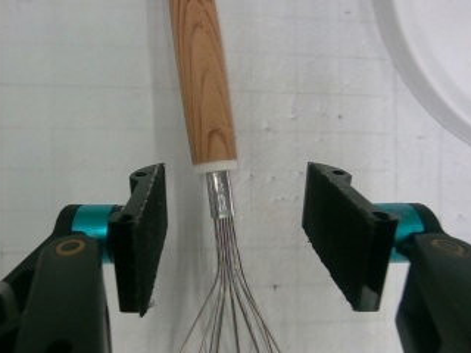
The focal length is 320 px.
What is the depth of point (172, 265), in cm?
15.2
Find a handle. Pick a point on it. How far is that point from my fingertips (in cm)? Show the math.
Where the fingertips would meet: at (228, 194), depth ≈ 11.2 cm
Handle: at (202, 69), depth ≈ 13.6 cm
Forward = object depth - fingertip depth = 13.6 - 11.2 = 2.4 cm
Right of the fingertips ≈ -0.9 cm
Down from the fingertips ≈ -5.2 cm
Total distance = sqrt(forward^2 + right^2 + down^2) = sqrt(2.4^2 + (-0.9)^2 + (-5.2)^2) = 5.8 cm
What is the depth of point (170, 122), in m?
0.153
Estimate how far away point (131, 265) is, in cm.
7.0
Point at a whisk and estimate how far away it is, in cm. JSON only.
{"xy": [230, 322], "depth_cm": 15.4}
